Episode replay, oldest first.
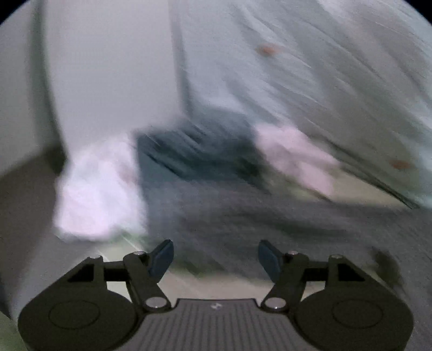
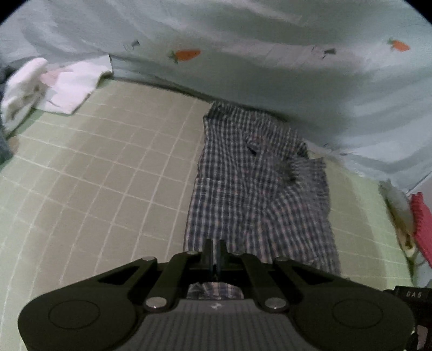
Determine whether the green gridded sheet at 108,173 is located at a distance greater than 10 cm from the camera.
Yes.
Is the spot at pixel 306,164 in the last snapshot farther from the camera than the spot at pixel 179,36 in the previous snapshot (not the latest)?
No.
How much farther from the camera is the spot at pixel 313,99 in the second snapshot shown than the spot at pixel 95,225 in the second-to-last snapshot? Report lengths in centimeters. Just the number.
6.4
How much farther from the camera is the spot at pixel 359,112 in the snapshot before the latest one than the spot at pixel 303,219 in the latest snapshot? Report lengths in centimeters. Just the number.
13.9
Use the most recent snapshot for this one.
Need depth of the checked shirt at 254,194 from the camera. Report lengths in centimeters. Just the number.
28.1
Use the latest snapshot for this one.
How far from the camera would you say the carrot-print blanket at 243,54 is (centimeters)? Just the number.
30.2
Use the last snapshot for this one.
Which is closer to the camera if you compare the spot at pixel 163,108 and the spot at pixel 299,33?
spot at pixel 299,33
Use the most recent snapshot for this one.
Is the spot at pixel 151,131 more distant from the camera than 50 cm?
No.
